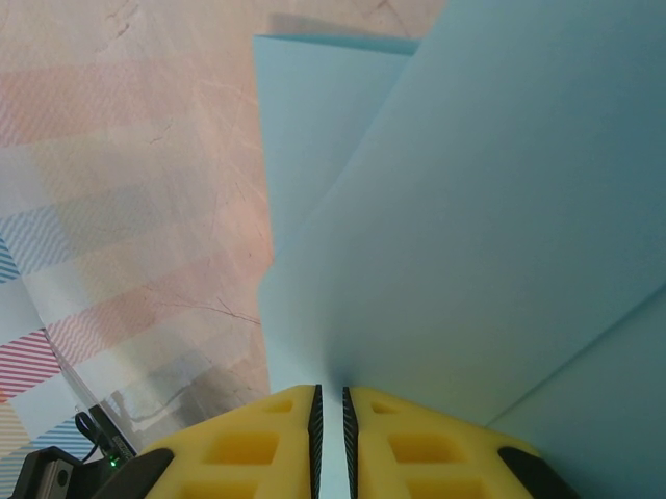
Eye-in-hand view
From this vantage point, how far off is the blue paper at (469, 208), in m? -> 0.056 meters.
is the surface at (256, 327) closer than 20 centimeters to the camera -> Yep.
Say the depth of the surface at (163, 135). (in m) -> 0.109 meters.
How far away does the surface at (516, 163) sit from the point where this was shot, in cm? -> 4.9 centimeters.
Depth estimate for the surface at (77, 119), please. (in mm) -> 152 millimeters.
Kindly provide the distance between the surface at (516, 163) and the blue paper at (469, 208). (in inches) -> 0.3 inches.
